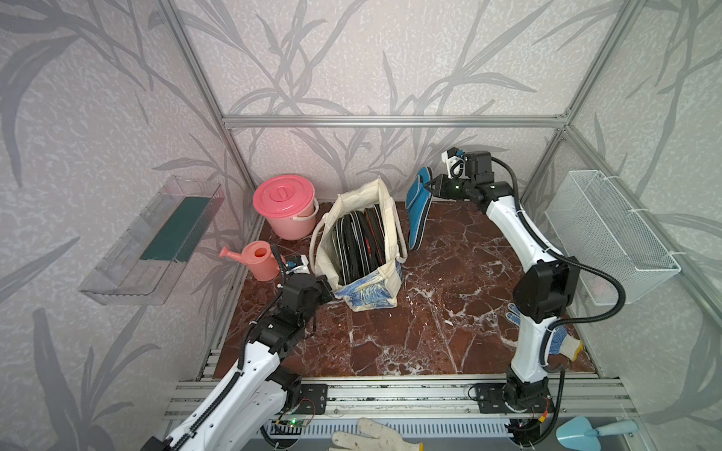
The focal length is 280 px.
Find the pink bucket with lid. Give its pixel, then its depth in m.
(289, 204), 0.974 m
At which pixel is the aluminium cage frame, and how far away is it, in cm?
(255, 208), 96.7 cm
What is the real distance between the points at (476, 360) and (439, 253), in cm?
38.4
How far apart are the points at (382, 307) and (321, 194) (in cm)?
58.7
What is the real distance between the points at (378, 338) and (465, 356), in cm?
26.4
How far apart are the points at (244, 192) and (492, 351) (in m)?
1.096
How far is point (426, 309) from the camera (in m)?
0.918
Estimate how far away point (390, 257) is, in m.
0.794
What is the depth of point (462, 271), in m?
1.009
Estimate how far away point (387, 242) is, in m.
0.816
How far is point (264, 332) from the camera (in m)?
0.550
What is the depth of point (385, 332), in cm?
87.0
